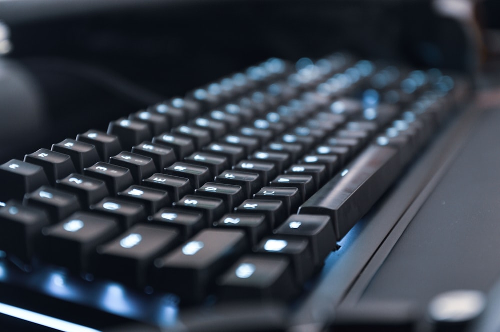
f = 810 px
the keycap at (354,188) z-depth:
0.360m
